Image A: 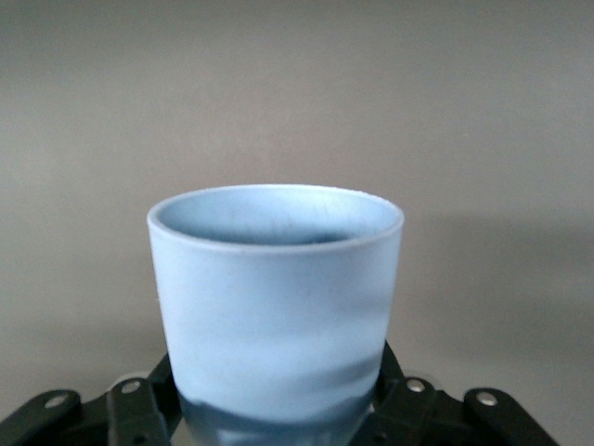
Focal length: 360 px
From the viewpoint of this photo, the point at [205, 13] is 33.9 centimeters away.
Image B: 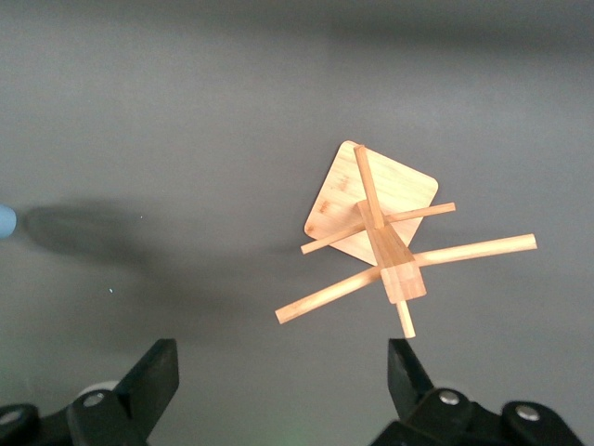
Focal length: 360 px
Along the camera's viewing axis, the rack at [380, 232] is 32.7 centimeters out.
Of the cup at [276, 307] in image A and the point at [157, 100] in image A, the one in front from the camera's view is the cup at [276, 307] in image A.
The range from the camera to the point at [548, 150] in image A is 27.7 centimeters.
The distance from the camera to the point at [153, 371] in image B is 12.7 centimeters.
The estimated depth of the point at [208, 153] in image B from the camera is 58.0 centimeters.
